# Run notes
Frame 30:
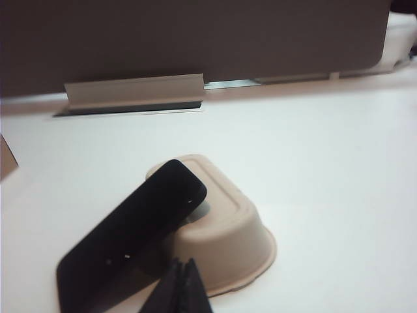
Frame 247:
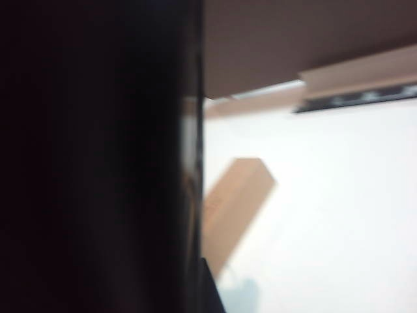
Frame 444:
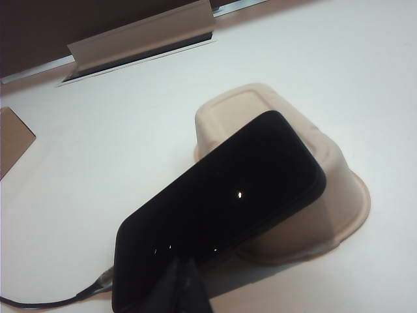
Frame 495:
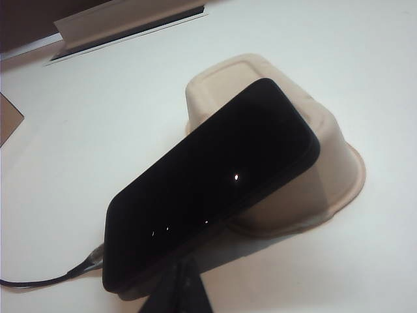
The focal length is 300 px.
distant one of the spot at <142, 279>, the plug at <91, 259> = the plug at <91, 259>
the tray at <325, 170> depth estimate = 19cm
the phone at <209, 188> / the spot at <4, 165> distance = 36cm
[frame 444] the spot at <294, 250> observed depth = 20cm
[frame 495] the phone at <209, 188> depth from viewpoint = 18cm
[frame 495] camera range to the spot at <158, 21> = 65cm
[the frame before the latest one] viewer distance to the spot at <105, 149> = 40cm
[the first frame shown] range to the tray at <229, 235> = 26cm
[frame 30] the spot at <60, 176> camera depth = 48cm
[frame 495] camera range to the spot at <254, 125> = 18cm
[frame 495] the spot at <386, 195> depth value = 20cm
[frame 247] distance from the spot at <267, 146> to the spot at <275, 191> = 16cm
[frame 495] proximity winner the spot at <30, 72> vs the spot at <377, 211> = the spot at <377, 211>
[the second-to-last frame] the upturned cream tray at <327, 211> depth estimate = 20cm
